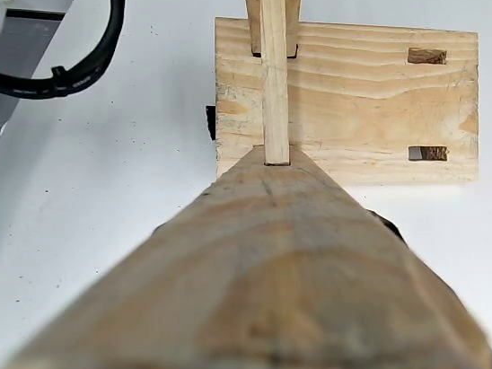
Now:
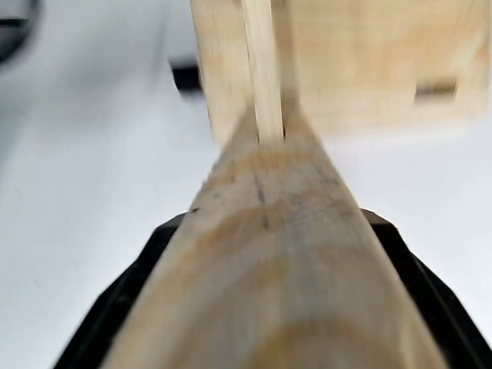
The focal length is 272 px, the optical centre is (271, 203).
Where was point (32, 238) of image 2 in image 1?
[57, 236]
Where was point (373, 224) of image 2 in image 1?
on the gripper
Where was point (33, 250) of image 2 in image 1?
[56, 248]
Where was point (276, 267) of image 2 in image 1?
moved
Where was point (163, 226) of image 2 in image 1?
on the gripper
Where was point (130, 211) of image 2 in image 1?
[153, 220]
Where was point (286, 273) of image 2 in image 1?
moved
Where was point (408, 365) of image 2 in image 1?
on the gripper
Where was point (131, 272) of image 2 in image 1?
on the gripper
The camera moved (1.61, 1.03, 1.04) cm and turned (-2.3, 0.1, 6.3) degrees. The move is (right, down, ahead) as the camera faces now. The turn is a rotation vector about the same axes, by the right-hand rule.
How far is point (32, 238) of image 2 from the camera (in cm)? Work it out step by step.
In image 1: (57, 236)
Lens distortion: small
Corrected for the turn = (57, 236) rotated by (2.3, -0.1, -6.3) degrees = (62, 248)
Disparity in x = 62 - 32 = 30 px
Pixels from centre = 62 - 271 = -209 px
Depth = (focal length * move right - pixels from centre * move ahead) / disparity = (272 * 1.61 - (-209) * 1.04) / 30 = (437.92 - (-217.36)) / 30 = 655.28 / 30 = 21.8 cm
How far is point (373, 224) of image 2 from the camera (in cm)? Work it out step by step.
In image 1: it moves with the camera, so can't triangulate
Estimated depth ~ 7.3 cm
